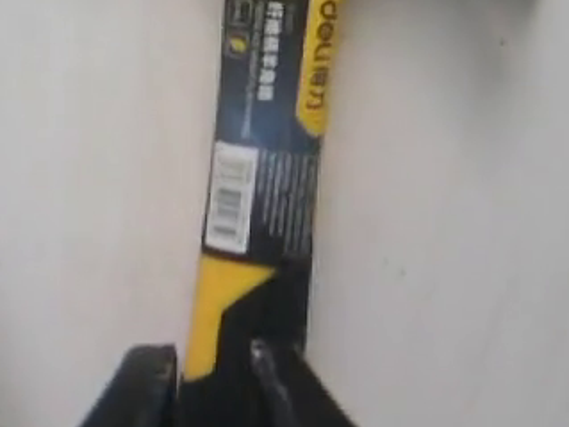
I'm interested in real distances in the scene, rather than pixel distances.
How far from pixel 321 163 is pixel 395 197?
1.8 cm

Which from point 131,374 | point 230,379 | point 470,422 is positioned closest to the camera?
point 131,374

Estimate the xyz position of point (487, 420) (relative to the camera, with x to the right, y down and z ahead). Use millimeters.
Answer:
(48, 49, 217)

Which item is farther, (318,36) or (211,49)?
(211,49)

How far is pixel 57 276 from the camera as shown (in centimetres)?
21.4

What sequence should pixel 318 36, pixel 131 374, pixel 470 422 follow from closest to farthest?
pixel 131 374
pixel 318 36
pixel 470 422

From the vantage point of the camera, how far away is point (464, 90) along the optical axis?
194 mm

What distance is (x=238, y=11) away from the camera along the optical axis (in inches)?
6.75

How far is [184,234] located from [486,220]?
69 mm

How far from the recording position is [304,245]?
0.609 ft

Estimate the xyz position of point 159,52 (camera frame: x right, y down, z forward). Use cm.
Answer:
(-2.8, -3.6, 19.6)

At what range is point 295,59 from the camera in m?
0.17

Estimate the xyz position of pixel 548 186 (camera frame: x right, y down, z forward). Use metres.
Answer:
(0.057, -0.006, 0.199)

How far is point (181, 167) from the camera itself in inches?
8.03

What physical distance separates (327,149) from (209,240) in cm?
3.5

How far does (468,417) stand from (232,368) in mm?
62

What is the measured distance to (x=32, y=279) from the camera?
214 mm

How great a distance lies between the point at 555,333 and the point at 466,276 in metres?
0.02

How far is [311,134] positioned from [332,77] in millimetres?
22

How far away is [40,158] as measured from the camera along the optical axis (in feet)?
0.67

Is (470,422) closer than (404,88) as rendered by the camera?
No

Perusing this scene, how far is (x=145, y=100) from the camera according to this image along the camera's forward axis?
0.20m
